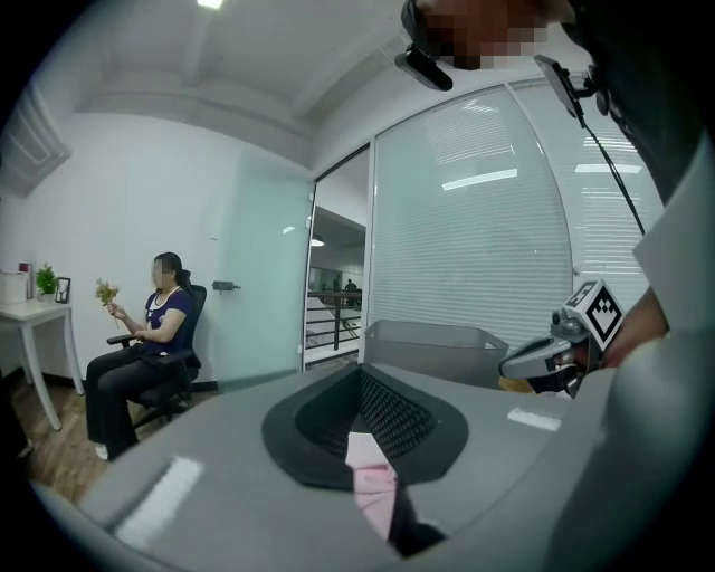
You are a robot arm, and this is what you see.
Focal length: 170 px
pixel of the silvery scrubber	No silvery scrubber visible.
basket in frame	True.
